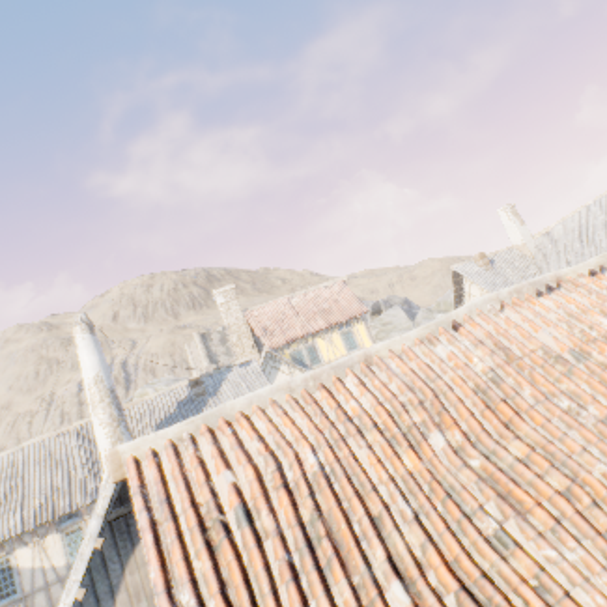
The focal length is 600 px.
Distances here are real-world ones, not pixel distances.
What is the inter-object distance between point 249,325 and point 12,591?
20.2 metres

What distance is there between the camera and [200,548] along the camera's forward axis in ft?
17.5

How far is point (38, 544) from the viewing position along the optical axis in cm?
2176

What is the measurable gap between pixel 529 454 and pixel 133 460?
3.79 metres

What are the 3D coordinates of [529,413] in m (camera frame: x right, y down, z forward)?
(2.25, 1.07, 6.04)

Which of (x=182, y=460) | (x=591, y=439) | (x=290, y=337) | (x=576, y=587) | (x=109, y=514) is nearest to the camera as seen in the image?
(x=576, y=587)

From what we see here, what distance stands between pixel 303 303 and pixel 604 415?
108 ft

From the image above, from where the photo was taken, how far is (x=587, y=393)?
614 cm

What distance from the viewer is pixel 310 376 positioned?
6874 mm

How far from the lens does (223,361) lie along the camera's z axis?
76175 millimetres

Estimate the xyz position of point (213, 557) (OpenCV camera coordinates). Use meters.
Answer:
(-0.72, 2.04, 5.28)

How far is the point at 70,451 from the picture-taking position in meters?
24.3

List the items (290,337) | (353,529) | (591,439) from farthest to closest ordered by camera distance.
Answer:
(290,337) > (591,439) > (353,529)

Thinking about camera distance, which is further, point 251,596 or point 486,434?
point 486,434

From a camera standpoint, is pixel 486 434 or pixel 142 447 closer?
pixel 486 434

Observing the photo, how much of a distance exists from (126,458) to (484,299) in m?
4.52

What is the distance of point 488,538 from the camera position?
507cm

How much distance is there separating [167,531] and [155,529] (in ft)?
0.36

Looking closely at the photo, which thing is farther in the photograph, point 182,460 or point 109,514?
point 109,514

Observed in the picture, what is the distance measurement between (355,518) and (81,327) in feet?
64.0

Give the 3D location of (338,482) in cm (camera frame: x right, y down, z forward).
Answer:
(34, 160, 571)

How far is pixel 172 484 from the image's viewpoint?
6.00 metres

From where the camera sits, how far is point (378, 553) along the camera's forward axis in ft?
16.6
